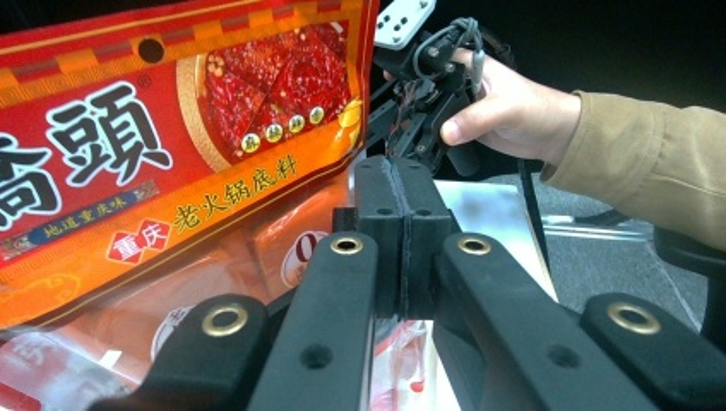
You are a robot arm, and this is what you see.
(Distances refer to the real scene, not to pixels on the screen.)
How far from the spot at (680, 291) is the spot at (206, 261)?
142.1 centimeters
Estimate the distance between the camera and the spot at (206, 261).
16.2 centimeters
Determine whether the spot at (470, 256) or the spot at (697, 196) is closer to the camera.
the spot at (470, 256)
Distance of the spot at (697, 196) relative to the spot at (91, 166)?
39.8 centimeters
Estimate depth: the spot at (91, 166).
12.4 centimeters
